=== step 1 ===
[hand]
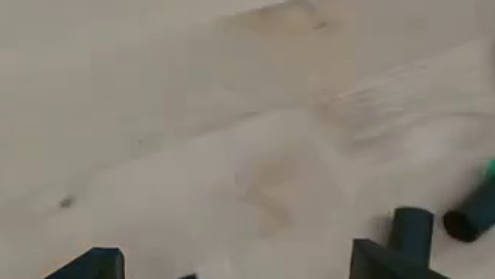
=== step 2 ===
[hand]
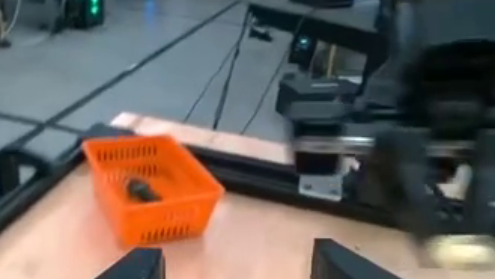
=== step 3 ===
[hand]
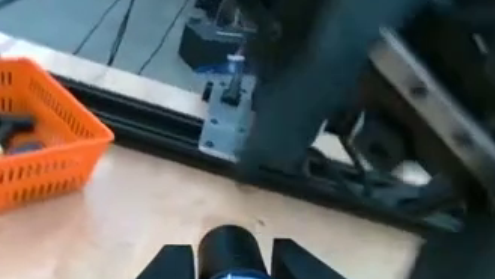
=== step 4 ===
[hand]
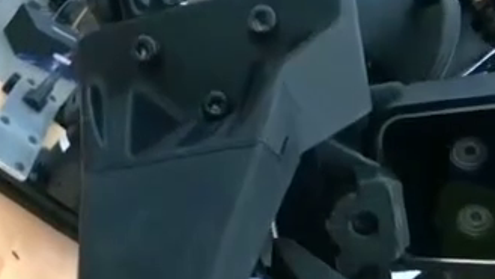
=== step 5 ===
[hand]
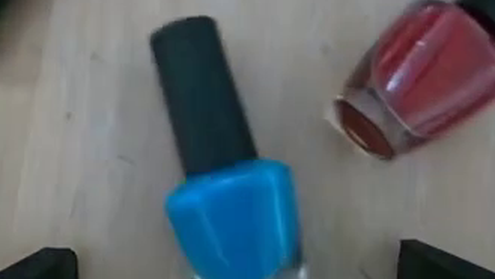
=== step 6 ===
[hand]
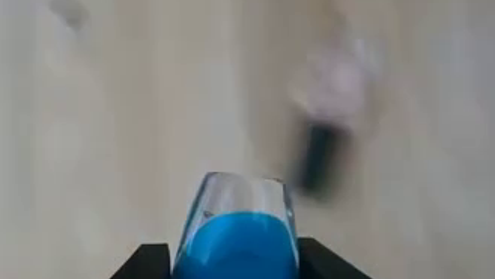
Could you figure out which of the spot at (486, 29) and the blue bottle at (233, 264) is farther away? spot at (486, 29)
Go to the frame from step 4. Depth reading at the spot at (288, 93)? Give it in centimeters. 8.8
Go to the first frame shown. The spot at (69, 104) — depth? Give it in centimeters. 18.0
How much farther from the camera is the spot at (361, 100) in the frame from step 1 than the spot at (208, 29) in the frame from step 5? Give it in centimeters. 12.1
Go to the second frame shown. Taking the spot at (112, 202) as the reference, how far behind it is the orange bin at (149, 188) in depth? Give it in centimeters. 8.0
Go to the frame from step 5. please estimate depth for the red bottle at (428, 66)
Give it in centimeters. 10.3
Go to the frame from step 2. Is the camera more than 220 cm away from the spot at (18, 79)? yes
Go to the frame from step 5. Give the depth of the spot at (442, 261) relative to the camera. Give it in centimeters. 9.5
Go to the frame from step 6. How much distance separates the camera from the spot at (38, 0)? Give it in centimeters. 29.1
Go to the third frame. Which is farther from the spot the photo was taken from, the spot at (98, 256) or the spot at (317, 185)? spot at (317, 185)
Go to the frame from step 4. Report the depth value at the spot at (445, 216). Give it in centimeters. 14.5
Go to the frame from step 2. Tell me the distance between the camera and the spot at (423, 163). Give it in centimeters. 27.5
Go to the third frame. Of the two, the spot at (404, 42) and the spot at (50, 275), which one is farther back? spot at (50, 275)
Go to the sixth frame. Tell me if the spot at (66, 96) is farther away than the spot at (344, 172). yes
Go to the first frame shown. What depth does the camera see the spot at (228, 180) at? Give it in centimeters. 19.0
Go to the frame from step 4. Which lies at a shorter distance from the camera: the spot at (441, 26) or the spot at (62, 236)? spot at (441, 26)
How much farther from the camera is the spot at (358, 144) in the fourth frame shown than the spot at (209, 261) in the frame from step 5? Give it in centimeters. 4.9
